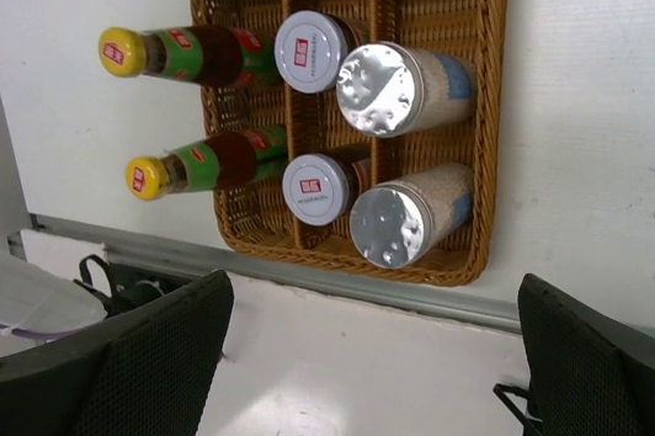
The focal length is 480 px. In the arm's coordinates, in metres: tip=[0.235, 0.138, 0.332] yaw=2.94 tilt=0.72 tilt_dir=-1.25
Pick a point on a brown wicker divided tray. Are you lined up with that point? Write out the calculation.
Brown wicker divided tray: pixel (436, 0)
Spot straight below the gripper: (532, 157)
Gap right in the picture ≈ -0.092 m
Gap up in the picture ≈ 0.133 m
Picture right, in the arm's axes = (cos(yaw), sin(yaw)) = (cos(2.94), sin(2.94)) = (-0.980, 0.200)
Picture up, in the arm's axes = (-sin(yaw), cos(yaw)) = (-0.200, -0.980)
Move = gap right × picture right + gap up × picture up = -0.092 × (-0.980, 0.200) + 0.133 × (-0.200, -0.980) = (0.064, -0.149) m
Goal = tip + move = (0.235, 0.138) + (0.064, -0.149) = (0.299, -0.011) m
Distance to move = √(0.064² + (-0.149)²) = 0.162 m
Lined up (within 0.02 m)? 0.162 ≥ 0.02, so no
